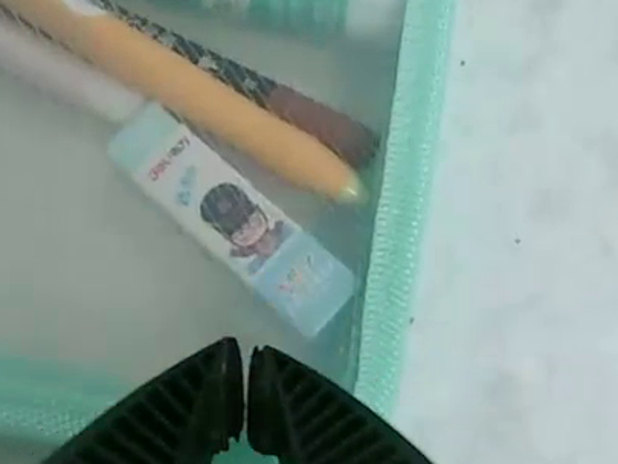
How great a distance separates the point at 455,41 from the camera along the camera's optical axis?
18.0cm

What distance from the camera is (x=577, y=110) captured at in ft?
0.57

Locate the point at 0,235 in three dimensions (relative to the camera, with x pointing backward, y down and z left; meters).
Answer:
(-0.167, 0.001, 0.075)

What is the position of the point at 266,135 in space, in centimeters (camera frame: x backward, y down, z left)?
(-16.1, -2.2, 1.0)

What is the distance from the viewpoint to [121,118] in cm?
16.9

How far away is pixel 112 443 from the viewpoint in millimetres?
102

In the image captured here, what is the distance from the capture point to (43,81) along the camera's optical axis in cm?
17.4

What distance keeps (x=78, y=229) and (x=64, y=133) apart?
1.00 inches

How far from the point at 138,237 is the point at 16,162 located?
0.04 metres

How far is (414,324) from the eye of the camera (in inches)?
6.28

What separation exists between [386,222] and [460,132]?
0.130ft

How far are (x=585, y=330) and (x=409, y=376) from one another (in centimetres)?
4.2

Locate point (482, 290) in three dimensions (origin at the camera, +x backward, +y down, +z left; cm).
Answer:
(-16.2, 1.4, -4.1)

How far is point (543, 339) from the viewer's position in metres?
0.16

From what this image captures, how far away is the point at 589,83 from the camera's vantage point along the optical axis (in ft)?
0.58

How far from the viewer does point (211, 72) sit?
16.8 centimetres

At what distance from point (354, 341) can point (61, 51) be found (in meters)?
0.10

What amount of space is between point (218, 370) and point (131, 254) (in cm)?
5.2
